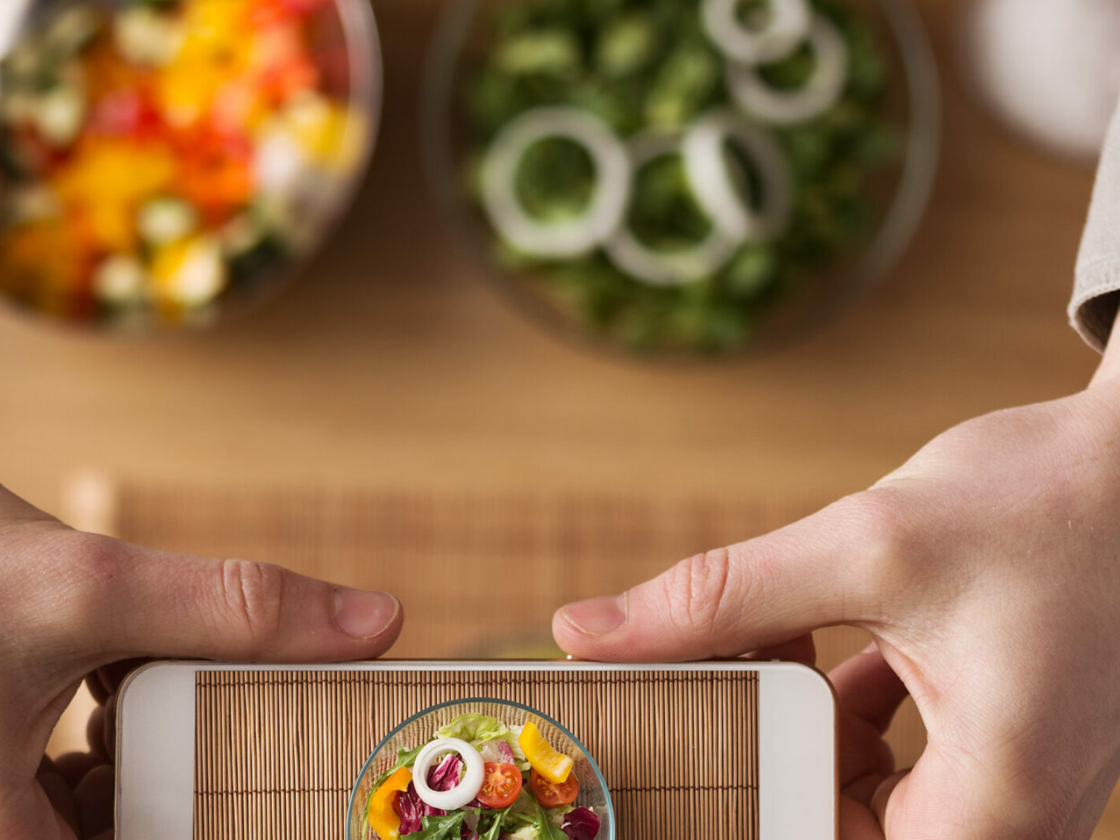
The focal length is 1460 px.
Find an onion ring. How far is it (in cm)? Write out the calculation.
Pixel: (599, 195)
Edges: (508, 240), (603, 122)
Apparent size = sqrt((603 - 508)^2 + (240 - 122)^2) = 151 px
Physical size ≈ 5.7 cm
Distance from the camera = focal length * physical size / apparent size = 1460 * 5.7 / 151 = 55.1 cm
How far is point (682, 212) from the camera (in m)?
0.547
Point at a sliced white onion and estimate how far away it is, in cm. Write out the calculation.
Pixel: (670, 261)
Edges: (633, 140), (686, 281)
Apparent size = sqrt((686 - 633)^2 + (281 - 140)^2) = 151 px
Physical size ≈ 5.6 cm
Distance from the camera = focal length * physical size / apparent size = 1460 * 5.6 / 151 = 54.1 cm
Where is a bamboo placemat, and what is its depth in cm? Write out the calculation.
Pixel: (439, 544)
Edges: (63, 509), (823, 503)
Apparent size = sqrt((823 - 63)^2 + (509 - 503)^2) = 760 px
Physical size ≈ 29.6 cm
Distance from the camera = focal length * physical size / apparent size = 1460 * 29.6 / 760 = 56.9 cm
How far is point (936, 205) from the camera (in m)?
0.590
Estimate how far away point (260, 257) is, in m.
0.553
